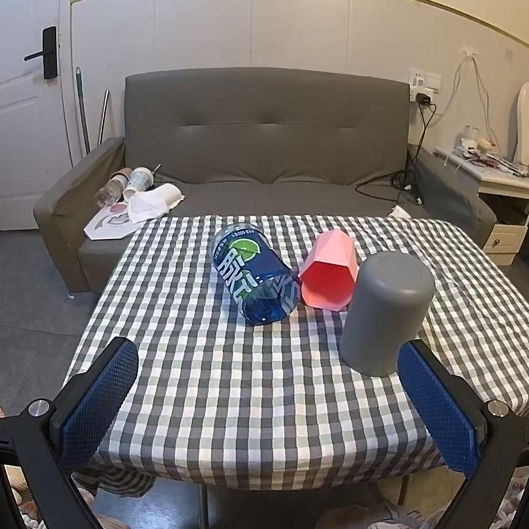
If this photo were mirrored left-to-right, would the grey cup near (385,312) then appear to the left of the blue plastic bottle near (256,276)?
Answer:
Yes
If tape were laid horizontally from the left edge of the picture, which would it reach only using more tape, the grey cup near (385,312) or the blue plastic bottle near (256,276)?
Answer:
The grey cup
